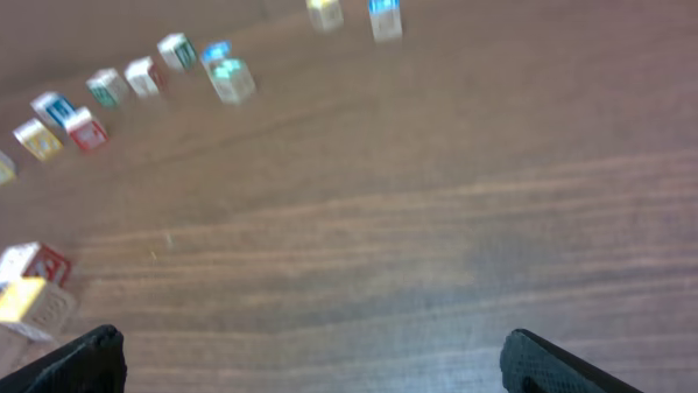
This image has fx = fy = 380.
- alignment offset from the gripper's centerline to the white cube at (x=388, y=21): right 65 mm / up 85 mm
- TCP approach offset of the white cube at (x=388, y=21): 350 mm
